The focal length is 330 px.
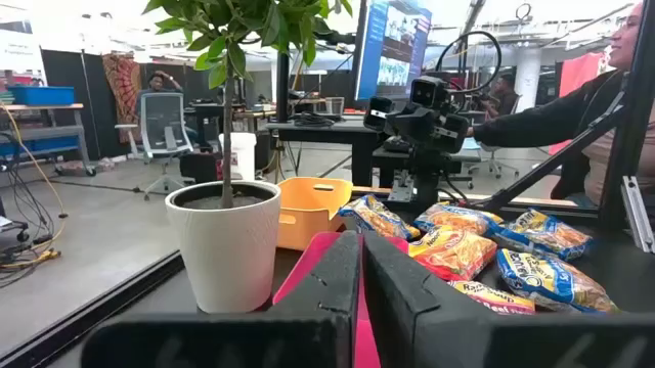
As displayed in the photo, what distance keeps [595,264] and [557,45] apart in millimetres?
4895

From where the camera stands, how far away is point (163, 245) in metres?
2.58

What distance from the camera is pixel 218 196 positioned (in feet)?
1.47

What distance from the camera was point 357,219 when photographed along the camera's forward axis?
1.855 feet

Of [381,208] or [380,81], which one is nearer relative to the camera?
[381,208]

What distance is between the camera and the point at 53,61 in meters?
4.23

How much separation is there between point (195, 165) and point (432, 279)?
4.30 meters

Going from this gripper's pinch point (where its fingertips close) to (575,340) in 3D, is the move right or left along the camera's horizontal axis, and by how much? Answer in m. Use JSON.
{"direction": "right", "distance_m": 0.017}

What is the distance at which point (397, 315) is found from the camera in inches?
2.69

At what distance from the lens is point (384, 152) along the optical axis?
1.15 metres

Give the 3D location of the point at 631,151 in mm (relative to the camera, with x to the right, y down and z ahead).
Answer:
(556, -65, 605)

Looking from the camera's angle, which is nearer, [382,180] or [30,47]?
[382,180]

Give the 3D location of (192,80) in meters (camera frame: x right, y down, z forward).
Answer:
(-1.950, -1.518, 4.678)

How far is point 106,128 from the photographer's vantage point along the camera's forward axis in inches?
194.17

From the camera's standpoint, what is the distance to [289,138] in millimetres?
1298

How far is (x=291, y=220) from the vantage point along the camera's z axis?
21.20 inches

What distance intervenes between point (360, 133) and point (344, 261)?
3.697 feet

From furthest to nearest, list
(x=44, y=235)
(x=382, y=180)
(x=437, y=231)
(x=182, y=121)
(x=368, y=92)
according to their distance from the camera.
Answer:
(x=182, y=121), (x=44, y=235), (x=382, y=180), (x=368, y=92), (x=437, y=231)

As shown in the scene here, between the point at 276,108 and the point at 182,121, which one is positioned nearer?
the point at 276,108

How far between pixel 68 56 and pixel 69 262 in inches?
135.99

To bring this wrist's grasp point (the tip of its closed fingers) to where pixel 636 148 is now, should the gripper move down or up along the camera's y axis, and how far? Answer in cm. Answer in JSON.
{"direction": "up", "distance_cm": 9.0}

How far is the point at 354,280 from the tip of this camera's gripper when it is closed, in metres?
0.04

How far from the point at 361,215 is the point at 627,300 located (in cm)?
36.8

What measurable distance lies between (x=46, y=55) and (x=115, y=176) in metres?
1.69

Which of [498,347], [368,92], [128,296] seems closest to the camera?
[498,347]

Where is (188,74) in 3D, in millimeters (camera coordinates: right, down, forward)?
(-2014, -1610, 4690)

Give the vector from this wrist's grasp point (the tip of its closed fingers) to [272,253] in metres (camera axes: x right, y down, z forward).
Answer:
(-0.082, 0.063, 0.304)
